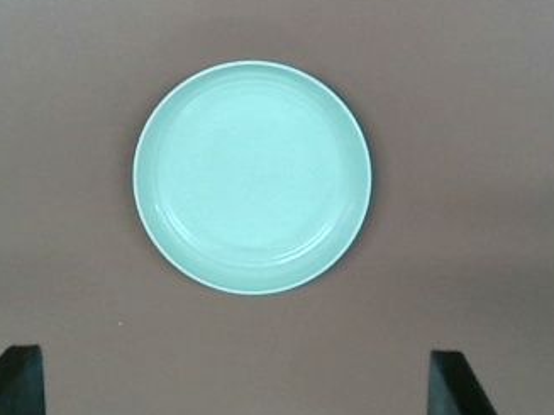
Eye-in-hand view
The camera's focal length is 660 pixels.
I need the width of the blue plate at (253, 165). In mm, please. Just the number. 198
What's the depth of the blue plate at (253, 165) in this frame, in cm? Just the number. 56.8
